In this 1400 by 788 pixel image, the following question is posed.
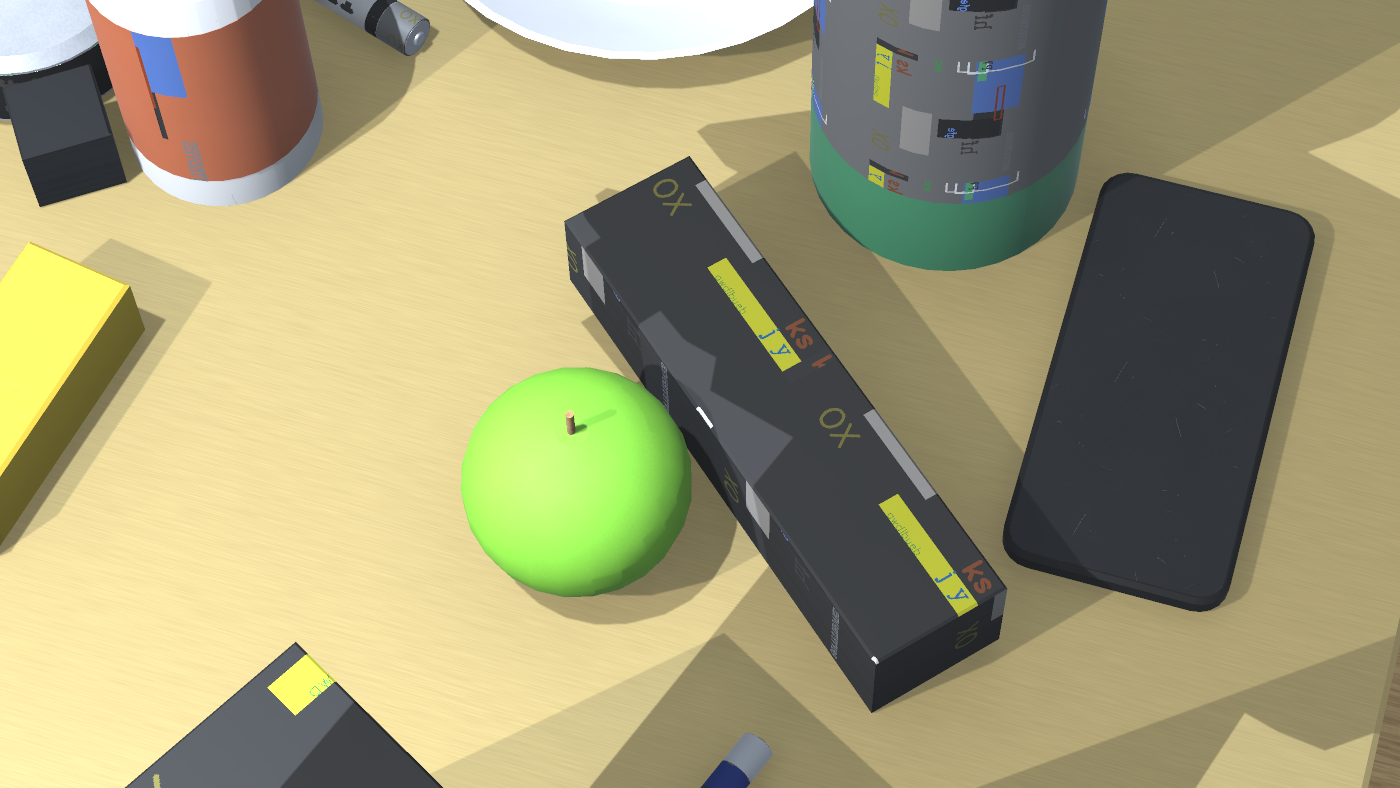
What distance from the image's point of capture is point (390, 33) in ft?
3.342

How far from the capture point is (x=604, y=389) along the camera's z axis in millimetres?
897

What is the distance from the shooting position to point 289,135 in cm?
98.6

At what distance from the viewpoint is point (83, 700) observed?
3.005 ft

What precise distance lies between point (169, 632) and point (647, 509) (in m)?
0.155

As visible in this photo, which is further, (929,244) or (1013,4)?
(929,244)

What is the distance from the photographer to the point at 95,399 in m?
0.962

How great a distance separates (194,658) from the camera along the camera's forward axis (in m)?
0.922

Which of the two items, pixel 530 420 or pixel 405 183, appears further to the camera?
pixel 405 183

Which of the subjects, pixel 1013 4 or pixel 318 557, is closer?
pixel 1013 4

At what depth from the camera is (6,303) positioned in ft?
3.112

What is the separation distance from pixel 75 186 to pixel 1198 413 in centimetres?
36.7

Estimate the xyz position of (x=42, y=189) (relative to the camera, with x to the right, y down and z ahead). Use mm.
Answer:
(-212, -66, 992)

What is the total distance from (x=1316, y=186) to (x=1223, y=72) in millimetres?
52

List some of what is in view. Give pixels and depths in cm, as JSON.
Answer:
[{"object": "block", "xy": [64, 135], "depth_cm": 97.9}]

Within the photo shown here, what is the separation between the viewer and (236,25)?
3.027 feet

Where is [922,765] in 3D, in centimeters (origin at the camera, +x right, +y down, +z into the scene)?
(6.5, 10.9, 90.2)

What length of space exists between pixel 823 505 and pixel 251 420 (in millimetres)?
188
